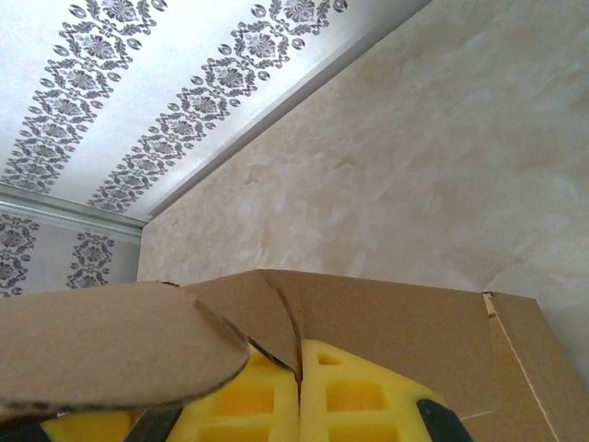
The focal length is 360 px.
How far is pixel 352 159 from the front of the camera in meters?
0.353

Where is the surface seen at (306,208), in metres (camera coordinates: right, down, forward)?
(0.012, -0.017, 0.384)

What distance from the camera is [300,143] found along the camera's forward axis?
1.375 ft

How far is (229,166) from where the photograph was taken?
530 millimetres

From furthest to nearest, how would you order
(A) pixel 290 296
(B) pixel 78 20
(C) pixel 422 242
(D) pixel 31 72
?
(D) pixel 31 72 > (B) pixel 78 20 > (C) pixel 422 242 > (A) pixel 290 296

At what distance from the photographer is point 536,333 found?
0.591 feet

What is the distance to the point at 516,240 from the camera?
22.9 cm

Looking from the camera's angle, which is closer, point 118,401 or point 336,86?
point 118,401

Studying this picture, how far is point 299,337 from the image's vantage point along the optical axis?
0.088 m

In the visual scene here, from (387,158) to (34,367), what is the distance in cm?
31.1

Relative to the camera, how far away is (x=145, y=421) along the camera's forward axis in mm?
58

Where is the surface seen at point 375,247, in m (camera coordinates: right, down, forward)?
(0.068, 0.019, 0.308)

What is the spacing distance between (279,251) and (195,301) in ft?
1.087

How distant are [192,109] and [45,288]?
43.3 cm

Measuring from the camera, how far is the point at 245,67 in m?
0.423

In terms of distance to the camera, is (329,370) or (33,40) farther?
(33,40)

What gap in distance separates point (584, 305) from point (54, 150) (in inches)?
25.49

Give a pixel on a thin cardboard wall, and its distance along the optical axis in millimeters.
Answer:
(386, 323), 117 millimeters
